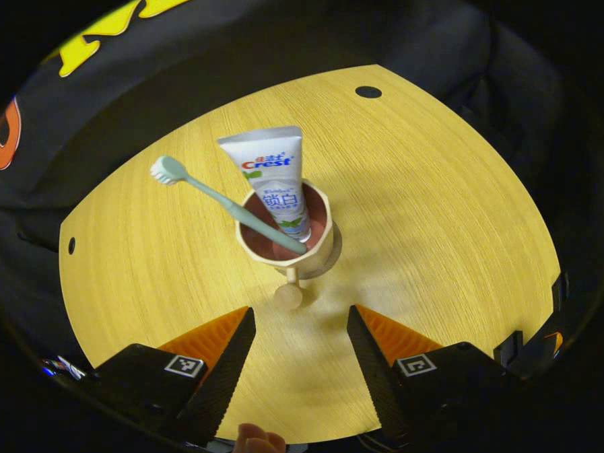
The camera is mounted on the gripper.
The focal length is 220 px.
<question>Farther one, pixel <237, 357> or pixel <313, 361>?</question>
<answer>Pixel <313, 361></answer>
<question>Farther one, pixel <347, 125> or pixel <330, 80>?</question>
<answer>Pixel <330, 80></answer>
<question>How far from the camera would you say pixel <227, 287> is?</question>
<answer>25.1cm</answer>
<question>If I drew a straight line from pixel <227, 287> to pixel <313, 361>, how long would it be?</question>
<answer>15.0cm</answer>
